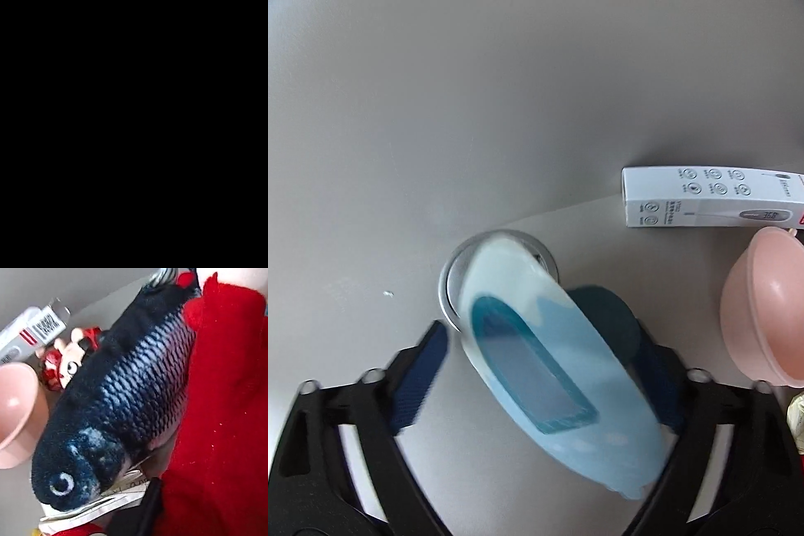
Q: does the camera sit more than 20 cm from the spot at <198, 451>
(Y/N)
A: N
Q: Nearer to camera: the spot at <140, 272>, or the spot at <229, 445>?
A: spot at <229, 445>
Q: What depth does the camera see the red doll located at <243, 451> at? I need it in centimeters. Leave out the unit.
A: 10.0
